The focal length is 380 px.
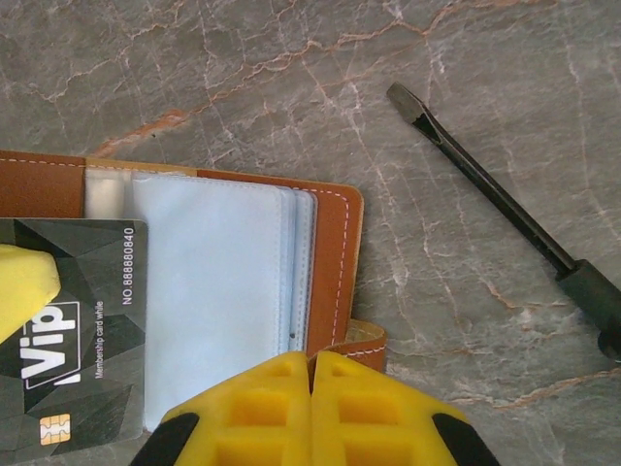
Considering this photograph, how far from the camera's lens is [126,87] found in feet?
0.449

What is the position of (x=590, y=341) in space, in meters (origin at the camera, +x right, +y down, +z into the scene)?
(0.073, 0.029, 0.099)

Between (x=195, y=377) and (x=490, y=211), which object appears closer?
(x=490, y=211)

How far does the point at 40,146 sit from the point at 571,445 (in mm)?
213

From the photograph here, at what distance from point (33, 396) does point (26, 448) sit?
17 millimetres

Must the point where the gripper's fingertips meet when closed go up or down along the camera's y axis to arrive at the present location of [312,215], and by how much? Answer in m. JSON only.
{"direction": "up", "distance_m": 0.039}

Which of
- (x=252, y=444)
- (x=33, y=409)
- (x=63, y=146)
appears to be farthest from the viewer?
(x=63, y=146)

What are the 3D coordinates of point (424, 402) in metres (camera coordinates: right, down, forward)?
(0.020, 0.031, 0.067)

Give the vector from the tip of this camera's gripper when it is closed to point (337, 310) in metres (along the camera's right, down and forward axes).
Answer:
(0.006, -0.012, 0.018)

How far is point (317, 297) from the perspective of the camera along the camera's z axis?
0.112m

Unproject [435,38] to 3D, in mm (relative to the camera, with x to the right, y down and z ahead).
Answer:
(33, -52, 102)

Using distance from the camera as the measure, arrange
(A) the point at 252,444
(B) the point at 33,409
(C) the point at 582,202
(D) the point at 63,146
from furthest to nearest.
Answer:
(D) the point at 63,146, (B) the point at 33,409, (C) the point at 582,202, (A) the point at 252,444

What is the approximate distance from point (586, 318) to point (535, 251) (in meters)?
0.022

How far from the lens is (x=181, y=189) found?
11.7cm

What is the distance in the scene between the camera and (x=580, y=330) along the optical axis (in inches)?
3.93

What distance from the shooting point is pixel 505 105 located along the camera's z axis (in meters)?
0.099

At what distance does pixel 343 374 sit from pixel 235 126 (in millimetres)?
85

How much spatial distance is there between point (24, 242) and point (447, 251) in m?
0.123

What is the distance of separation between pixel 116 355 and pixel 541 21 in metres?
0.161

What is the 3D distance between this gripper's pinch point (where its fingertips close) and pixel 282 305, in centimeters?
2.6

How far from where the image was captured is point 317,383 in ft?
0.241

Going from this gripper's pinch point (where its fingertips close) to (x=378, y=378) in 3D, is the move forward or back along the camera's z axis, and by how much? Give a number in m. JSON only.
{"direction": "back", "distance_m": 0.017}

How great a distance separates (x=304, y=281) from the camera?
0.112 m

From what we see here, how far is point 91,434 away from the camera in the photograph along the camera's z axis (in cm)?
13.2

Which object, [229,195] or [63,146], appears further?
[63,146]

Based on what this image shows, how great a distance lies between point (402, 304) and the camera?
0.376 ft
